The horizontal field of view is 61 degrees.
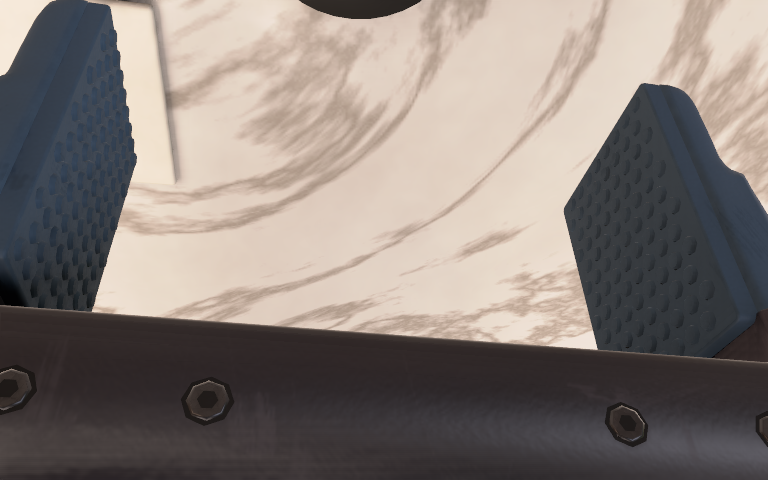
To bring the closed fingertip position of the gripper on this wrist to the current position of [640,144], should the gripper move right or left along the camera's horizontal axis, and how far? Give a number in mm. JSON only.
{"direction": "right", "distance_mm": 49}

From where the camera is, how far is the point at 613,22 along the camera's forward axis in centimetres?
29.7

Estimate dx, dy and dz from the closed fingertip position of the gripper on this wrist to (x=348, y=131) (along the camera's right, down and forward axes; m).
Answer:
(-0.017, -0.034, 0.212)

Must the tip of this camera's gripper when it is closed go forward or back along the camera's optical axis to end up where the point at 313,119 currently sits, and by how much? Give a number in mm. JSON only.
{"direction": "forward", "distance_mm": 205}

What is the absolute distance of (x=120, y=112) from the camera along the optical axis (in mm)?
118

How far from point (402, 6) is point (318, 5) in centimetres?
3.3

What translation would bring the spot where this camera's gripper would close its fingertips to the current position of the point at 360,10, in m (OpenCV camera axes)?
(-0.007, -0.067, 0.127)

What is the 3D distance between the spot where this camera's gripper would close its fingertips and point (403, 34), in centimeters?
18.3

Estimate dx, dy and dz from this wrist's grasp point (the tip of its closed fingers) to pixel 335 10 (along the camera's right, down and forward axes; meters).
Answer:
(-0.017, -0.068, 0.127)

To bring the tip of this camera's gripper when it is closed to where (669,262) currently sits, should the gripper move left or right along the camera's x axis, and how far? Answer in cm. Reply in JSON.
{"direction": "right", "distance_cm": 4.9}

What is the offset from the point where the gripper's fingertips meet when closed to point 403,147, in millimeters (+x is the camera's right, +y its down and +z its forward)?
(12, -27, 222)

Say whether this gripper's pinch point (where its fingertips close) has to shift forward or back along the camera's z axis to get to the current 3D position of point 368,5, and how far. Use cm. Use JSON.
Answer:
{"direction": "forward", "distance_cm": 12.3}

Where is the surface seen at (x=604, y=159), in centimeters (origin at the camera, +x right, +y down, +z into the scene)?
(4.5, -1.7, 13.3)

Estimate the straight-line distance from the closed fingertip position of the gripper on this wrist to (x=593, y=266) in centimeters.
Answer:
5.4

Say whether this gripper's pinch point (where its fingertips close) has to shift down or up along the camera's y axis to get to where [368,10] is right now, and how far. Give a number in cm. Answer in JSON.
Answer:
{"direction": "up", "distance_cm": 6.7}

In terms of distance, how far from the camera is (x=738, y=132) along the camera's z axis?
0.352 metres

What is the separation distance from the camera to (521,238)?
1.362 feet

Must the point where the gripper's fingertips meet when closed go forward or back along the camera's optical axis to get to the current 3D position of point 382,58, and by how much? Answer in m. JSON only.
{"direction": "forward", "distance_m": 0.178}
